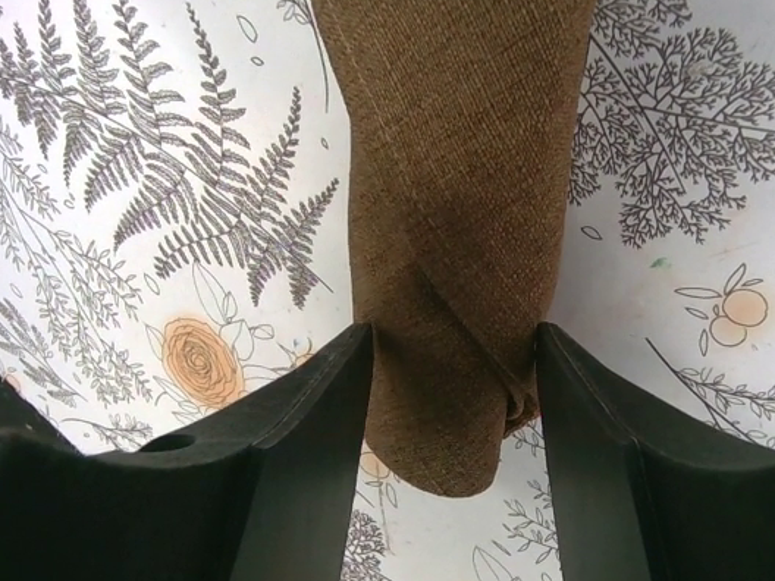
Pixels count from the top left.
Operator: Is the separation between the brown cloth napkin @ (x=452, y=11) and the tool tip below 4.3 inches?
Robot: Yes
